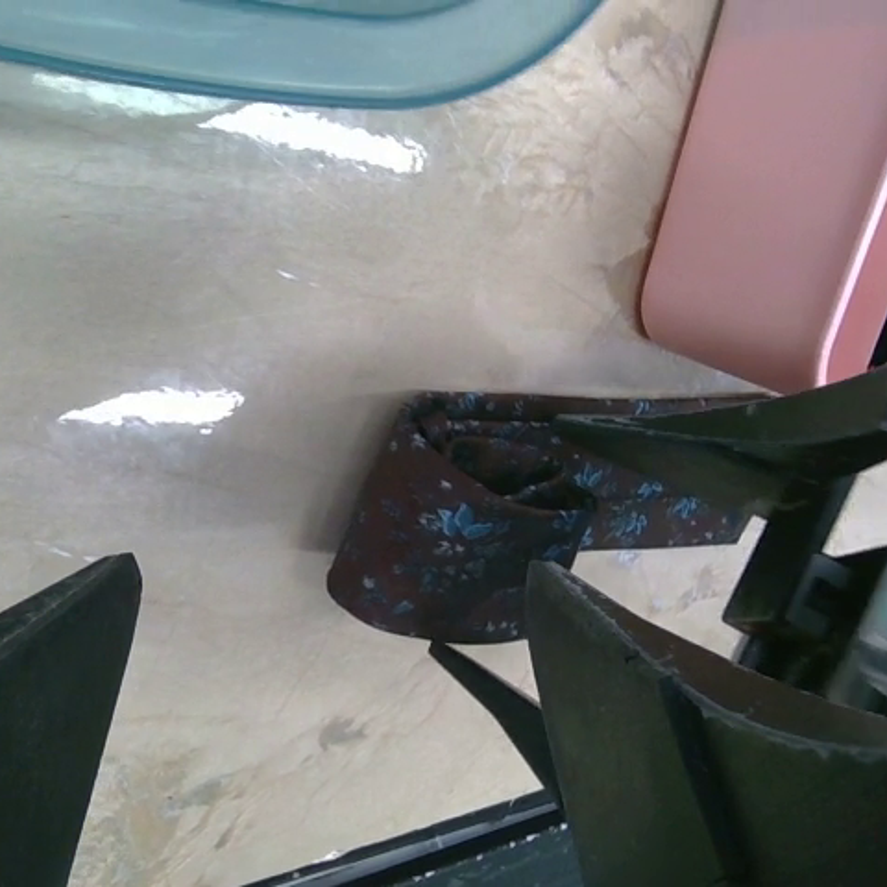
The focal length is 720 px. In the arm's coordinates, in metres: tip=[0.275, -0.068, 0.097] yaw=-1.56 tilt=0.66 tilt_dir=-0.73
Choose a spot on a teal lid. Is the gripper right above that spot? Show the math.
Teal lid: at (230, 37)
Going straight down, the gripper lands at: (206, 435)
Error right in the image ≈ -0.013 m, ignoring height (the point only appears right of the landing spot because of the viewpoint)
Error up in the image ≈ 0.096 m
Image right, in the arm's axes = (cos(yaw), sin(yaw)) = (cos(-1.56), sin(-1.56)) = (0.011, -1.000)
Image up, in the arm's axes = (-sin(yaw), cos(yaw)) = (1.000, 0.011)
Move = error right × image right + error up × image up = -0.013 × (0.011, -1.000) + 0.096 × (1.000, 0.011) = (0.096, 0.014) m
New position = tip + move = (0.275, -0.068) + (0.096, 0.014) = (0.371, -0.054) m
Distance to move = √(0.096² + 0.014²) = 0.097 m
Lined up (within 0.02 m)? 0.097 ≥ 0.02, so no
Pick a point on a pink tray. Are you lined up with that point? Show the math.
Pink tray: at (773, 206)
Going straight down, the gripper lands at: (206, 435)
Error right in the image ≈ 0.178 m
Error up in the image ≈ 0.067 m
Image right, in the arm's axes = (cos(yaw), sin(yaw)) = (cos(-1.56), sin(-1.56)) = (0.011, -1.000)
Image up, in the arm's axes = (-sin(yaw), cos(yaw)) = (1.000, 0.011)
Move = error right × image right + error up × image up = 0.178 × (0.011, -1.000) + 0.067 × (1.000, 0.011) = (0.069, -0.177) m
New position = tip + move = (0.275, -0.068) + (0.069, -0.177) = (0.344, -0.245) m
Distance to move = √(0.069² + (-0.177)²) = 0.190 m
Lined up (within 0.02 m)? 0.190 ≥ 0.02, so no
